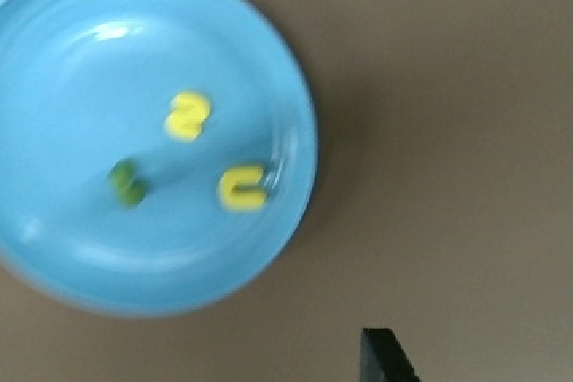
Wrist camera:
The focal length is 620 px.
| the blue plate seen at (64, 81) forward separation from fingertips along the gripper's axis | 178 millimeters. |
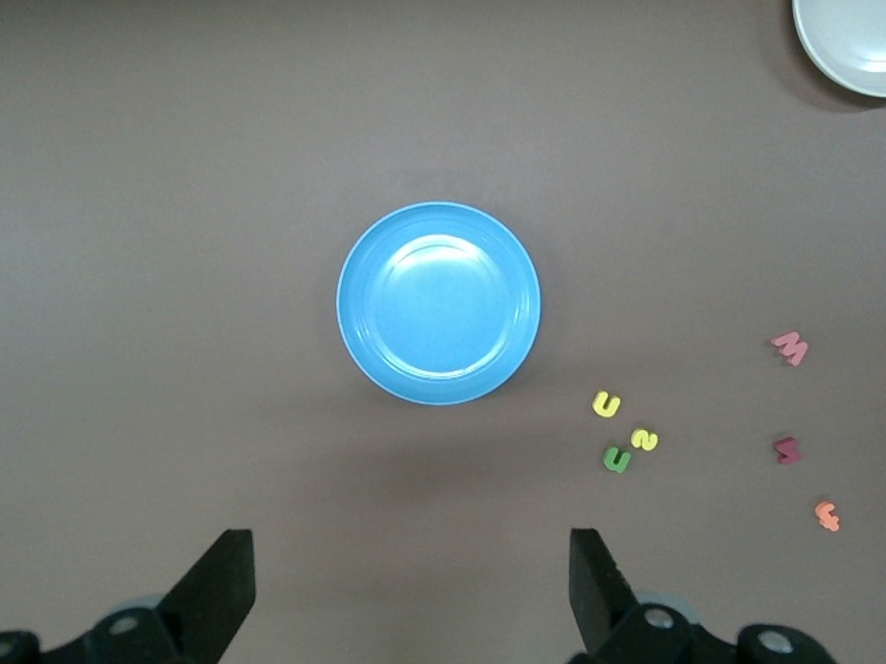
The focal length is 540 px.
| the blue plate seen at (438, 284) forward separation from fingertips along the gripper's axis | 382 millimeters. |
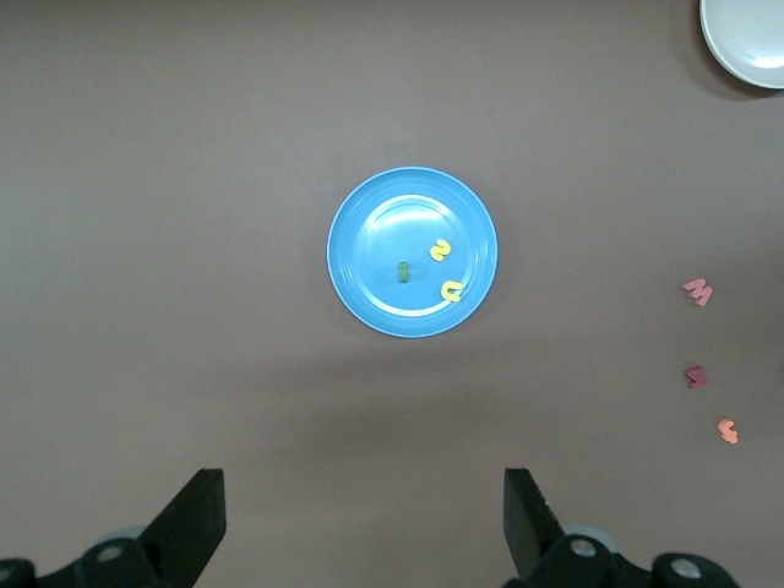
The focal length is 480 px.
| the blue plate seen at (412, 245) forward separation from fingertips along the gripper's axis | 416 millimeters. |
